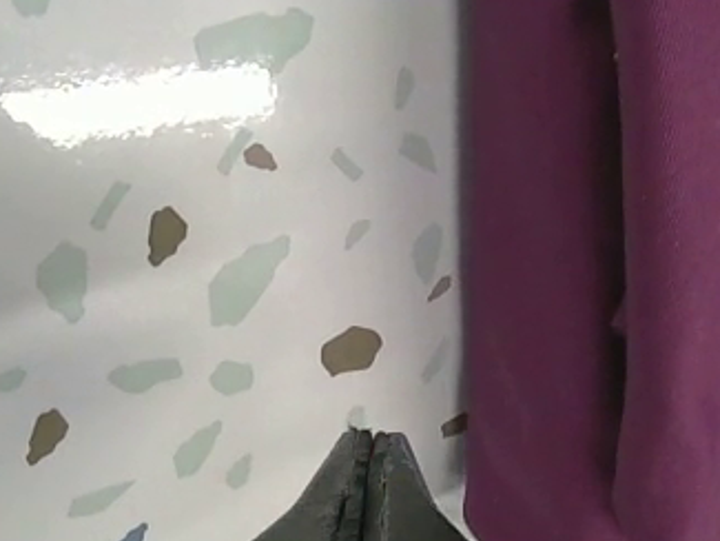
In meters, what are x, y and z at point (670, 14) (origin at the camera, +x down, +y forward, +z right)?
(-0.044, 0.147, 0.054)

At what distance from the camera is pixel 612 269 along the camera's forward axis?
7.37 inches

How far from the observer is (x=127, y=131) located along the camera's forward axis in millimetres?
167

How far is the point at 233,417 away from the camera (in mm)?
211

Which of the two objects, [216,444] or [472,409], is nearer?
[216,444]

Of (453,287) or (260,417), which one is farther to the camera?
(453,287)

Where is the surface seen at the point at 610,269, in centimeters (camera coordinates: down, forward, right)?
(0.0, 18.7, 5.5)

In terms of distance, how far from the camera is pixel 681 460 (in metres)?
0.185

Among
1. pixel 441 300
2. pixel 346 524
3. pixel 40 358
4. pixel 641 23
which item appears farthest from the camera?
pixel 441 300

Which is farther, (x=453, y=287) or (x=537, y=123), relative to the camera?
(x=453, y=287)

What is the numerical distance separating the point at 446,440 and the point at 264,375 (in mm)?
77

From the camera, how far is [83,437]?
0.617ft

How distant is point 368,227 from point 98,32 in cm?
7.9

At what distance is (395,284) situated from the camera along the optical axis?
0.224 meters

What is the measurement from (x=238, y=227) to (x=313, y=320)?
0.114 feet

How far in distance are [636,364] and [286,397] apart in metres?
0.087

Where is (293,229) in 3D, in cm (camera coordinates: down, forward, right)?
(-0.9, 19.9, -1.5)

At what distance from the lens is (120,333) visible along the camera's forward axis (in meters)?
0.183

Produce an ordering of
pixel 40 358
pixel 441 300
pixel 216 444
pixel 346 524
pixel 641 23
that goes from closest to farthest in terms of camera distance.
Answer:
pixel 346 524 < pixel 641 23 < pixel 40 358 < pixel 216 444 < pixel 441 300

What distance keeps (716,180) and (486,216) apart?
0.058m

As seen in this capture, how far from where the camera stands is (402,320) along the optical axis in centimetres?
23.1

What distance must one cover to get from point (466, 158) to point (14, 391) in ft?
0.387

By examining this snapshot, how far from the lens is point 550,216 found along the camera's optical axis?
0.189 metres
